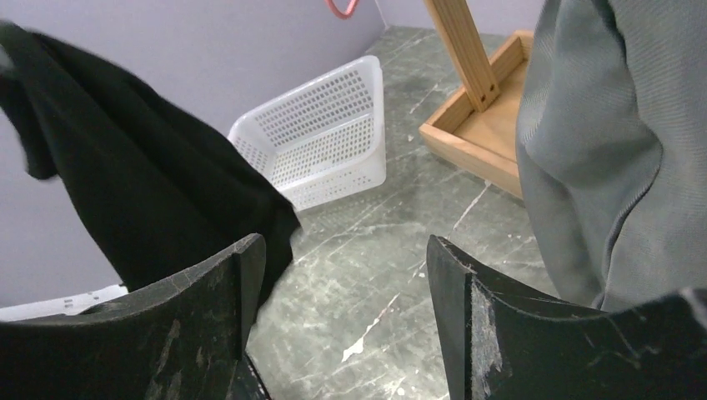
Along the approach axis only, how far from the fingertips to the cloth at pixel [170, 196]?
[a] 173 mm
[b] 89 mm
[b] 89 mm
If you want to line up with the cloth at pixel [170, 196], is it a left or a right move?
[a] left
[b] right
[a] left
